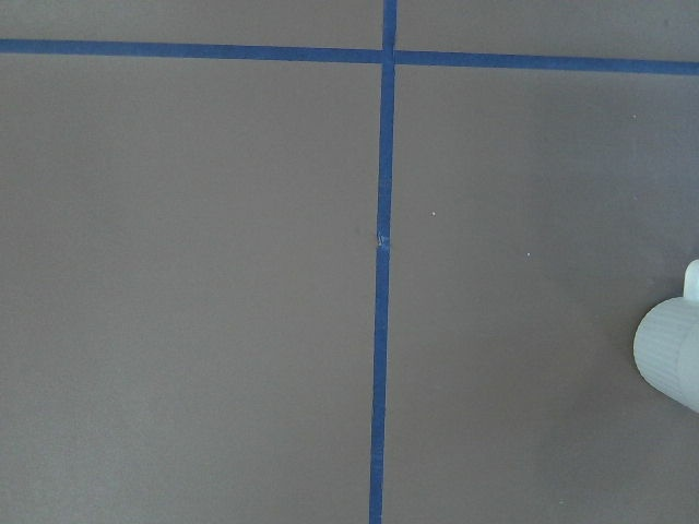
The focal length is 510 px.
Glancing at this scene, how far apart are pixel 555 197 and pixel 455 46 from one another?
13.3cm

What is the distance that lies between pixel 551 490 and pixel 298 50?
1.260 feet

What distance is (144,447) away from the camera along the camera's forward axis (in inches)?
15.15

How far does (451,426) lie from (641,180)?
234 mm

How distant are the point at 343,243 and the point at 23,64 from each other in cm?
26.5

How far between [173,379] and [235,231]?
12.1cm

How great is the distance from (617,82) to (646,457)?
11.35 inches

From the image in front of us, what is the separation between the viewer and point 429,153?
1.231ft

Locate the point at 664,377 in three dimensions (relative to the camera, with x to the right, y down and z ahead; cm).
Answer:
(21.9, 7.8, 35.2)

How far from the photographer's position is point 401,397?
0.387m

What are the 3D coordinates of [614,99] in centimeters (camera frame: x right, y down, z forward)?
(19.6, -12.2, 37.5)

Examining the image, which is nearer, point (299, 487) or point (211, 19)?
point (211, 19)

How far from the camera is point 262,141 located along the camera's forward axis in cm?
37.2

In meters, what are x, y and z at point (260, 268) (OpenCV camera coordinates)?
(-0.067, 0.002, 0.378)

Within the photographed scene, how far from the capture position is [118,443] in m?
0.384

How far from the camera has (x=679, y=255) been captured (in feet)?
1.260

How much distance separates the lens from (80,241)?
374 millimetres

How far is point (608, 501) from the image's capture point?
1.299 feet

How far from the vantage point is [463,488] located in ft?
1.289
